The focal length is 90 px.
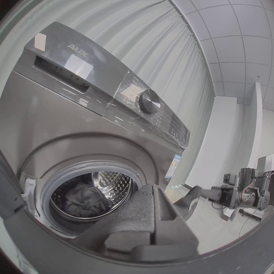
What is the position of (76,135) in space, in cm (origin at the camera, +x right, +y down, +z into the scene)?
(-11.2, -0.4, 15.8)

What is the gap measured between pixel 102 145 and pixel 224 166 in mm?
2724

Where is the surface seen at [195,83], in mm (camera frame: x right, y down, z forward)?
(1010, -972, 1301)

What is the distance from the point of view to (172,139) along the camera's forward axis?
303mm

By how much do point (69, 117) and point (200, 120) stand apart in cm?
224.8

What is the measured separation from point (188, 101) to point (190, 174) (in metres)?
1.887

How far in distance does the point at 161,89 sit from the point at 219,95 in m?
2.597

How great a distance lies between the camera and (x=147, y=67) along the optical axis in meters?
0.779

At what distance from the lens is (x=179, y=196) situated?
2.709 ft

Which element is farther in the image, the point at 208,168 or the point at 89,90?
the point at 208,168

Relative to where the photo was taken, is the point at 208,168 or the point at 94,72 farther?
the point at 208,168

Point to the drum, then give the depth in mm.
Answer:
(85, 200), 329 mm

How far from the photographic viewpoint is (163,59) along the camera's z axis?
84.4 cm

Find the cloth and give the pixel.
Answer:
[135,210]

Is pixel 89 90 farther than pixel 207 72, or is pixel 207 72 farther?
pixel 207 72

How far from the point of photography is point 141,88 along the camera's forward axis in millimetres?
202

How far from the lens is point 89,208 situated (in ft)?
1.040

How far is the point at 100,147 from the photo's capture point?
0.632 ft

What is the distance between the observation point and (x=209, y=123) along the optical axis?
6.868 feet
